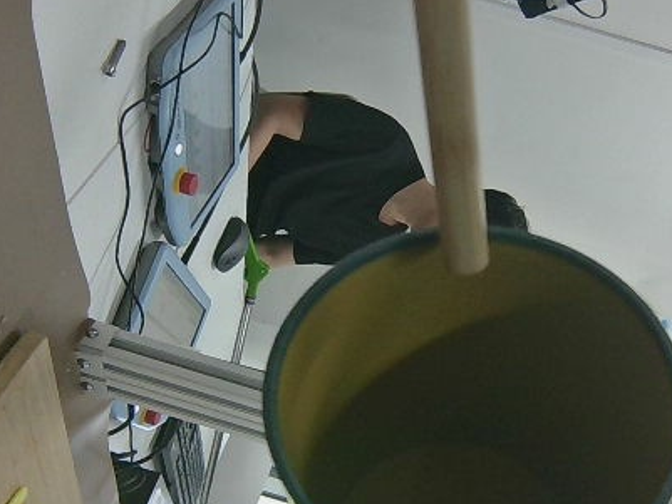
Given pixel x=29, y=501 and pixel x=94, y=59, the farther one from the lens is pixel x=94, y=59.
The photo places pixel x=124, y=168 at a depth of 35.6 inches.
Pixel x=29, y=501 and pixel x=52, y=92 sit about 13.7 inches from each other.
Of pixel x=330, y=345 and pixel x=52, y=92, the one in front from the camera's view is pixel x=330, y=345.
Pixel x=227, y=51 is at a depth of 41.0 inches.
distance from pixel x=94, y=59 to pixel x=330, y=345 is roughly 26.3 inches
